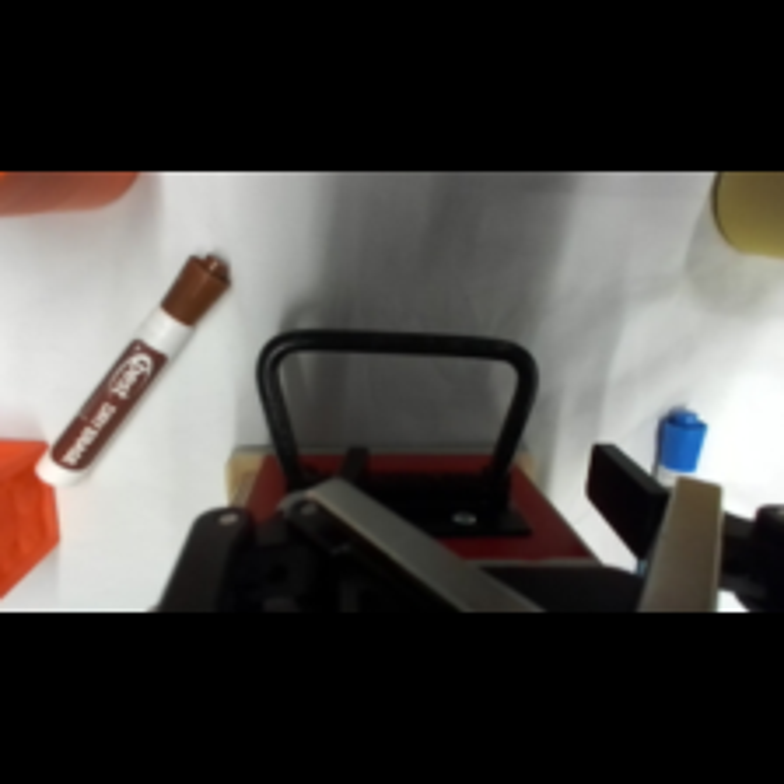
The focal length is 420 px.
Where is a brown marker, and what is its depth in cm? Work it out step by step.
Pixel: (201, 281)
Edges: (50, 481), (218, 261)
Apparent span = √((218 - 50)² + (481 - 261)²) = 277 px
Actual span ≈ 12.5 cm
Depth = focal length × actual span / apparent span = 420 × 12.5 / 277 = 19.0 cm
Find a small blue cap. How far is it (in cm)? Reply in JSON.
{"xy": [684, 435], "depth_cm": 21.8}
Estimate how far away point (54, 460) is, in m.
0.189
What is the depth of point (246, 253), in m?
0.186
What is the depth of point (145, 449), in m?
0.207
